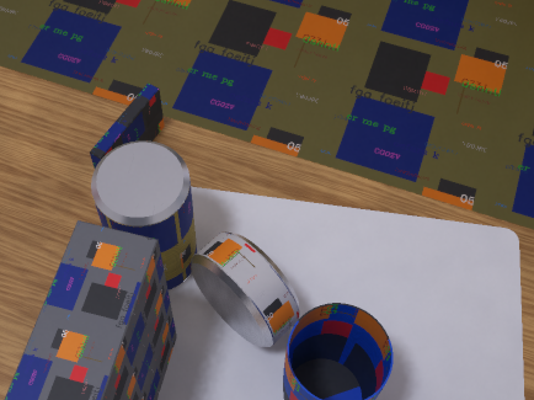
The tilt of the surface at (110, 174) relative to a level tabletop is 0 degrees.
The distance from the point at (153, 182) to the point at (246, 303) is 4.0 in.
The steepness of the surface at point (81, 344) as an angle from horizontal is 0 degrees.
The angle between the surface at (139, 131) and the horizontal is 90 degrees.
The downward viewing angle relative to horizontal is 61 degrees.
